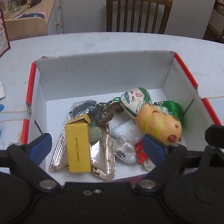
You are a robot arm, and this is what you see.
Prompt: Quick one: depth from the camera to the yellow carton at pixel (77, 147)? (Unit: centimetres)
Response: 21.4 centimetres, roughly.

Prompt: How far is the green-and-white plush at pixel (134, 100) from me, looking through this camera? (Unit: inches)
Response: The camera is 11.1 inches from the green-and-white plush at pixel (134, 100).

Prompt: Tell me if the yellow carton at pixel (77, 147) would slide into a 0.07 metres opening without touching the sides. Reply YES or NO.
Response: YES.

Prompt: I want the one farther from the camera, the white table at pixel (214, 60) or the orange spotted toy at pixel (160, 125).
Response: It's the white table.

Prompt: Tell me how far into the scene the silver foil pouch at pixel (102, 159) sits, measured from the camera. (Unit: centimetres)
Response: It's about 25.2 centimetres away.

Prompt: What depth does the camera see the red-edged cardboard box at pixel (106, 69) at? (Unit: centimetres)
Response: Approximately 31.8 centimetres.

